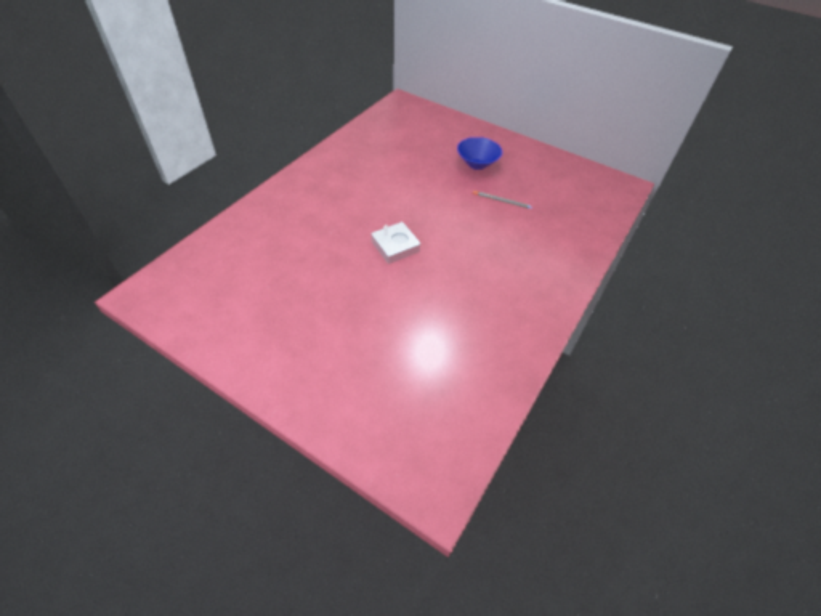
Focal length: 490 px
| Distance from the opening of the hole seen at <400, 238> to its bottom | 0.7 cm |
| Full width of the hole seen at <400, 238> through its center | 3.4 cm |
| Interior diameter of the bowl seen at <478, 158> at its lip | 10.0 cm |
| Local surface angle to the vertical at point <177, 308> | 90° |
